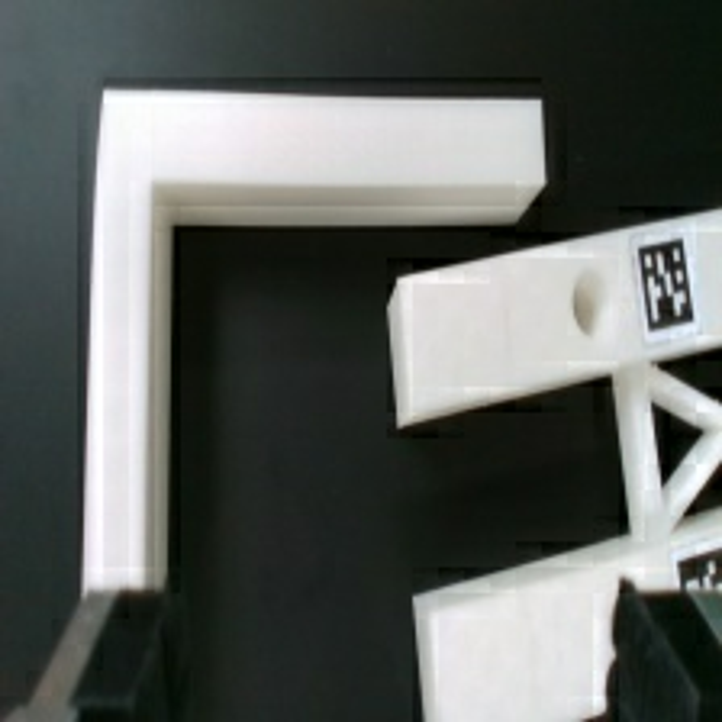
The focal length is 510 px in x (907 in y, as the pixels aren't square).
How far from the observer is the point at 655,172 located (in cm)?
24.4

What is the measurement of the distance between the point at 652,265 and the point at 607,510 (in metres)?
0.063

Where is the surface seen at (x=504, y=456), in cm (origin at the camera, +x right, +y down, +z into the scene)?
(6.1, 2.5, 22.4)

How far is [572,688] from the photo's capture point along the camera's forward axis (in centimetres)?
18.8

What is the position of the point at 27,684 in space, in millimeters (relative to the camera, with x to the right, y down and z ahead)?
(-131, 72, 196)

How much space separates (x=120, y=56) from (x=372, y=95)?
4.34 inches

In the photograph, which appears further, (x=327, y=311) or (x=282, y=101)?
(x=327, y=311)

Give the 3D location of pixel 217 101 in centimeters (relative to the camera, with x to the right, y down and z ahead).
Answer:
(-5.6, -5.4, 19.3)

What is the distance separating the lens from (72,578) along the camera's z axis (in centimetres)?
20.1

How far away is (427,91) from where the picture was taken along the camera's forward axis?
0.775ft

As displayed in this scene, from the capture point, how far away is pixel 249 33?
0.230 meters

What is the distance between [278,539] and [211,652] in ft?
0.118

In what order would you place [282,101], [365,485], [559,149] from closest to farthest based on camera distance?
[282,101]
[365,485]
[559,149]

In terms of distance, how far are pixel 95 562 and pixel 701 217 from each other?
0.245 meters

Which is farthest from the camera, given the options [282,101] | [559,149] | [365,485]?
[559,149]

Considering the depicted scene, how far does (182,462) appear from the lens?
210 mm

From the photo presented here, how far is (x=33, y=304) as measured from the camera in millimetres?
209

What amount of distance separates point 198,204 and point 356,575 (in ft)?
0.348

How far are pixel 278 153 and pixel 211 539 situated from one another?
0.302ft

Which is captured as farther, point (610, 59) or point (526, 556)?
point (610, 59)

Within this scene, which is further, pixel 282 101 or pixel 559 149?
pixel 559 149

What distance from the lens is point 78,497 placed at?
204 millimetres

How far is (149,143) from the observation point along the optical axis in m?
0.189
